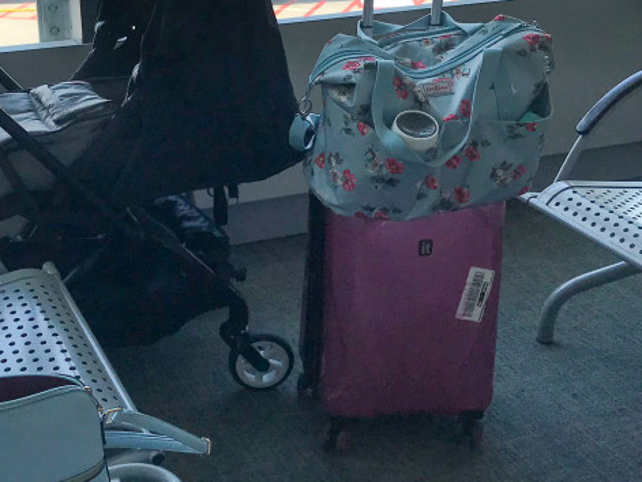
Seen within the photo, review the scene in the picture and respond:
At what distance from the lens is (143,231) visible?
257 centimetres

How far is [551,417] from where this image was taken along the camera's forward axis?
9.03 ft

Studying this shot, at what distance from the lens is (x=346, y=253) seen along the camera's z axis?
240 cm

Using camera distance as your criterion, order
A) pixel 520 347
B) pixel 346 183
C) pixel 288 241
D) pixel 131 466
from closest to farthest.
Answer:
1. pixel 131 466
2. pixel 346 183
3. pixel 520 347
4. pixel 288 241

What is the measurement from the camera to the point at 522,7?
12.2 feet

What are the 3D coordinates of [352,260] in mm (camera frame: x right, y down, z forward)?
(62, 39, 2394)

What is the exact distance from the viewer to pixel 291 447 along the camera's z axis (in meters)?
2.59

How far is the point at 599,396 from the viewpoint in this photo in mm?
2837

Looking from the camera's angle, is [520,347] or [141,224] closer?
[141,224]

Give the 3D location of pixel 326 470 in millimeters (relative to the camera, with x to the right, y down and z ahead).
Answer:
(8, 494, 2512)

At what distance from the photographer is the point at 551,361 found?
2.98 m

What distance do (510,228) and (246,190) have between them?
88 cm

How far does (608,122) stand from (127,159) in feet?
6.80

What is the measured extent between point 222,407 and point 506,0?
5.70 ft

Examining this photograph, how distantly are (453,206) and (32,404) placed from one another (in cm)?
115

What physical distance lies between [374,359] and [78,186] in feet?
2.43

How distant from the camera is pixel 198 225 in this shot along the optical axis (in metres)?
2.79

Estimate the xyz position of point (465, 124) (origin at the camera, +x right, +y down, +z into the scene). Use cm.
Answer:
(28, -23, 227)

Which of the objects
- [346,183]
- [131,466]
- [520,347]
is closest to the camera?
[131,466]

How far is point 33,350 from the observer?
76.0 inches

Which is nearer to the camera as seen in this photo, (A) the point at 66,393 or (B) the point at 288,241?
(A) the point at 66,393

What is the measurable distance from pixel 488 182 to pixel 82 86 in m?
1.01

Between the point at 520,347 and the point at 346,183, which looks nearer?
the point at 346,183
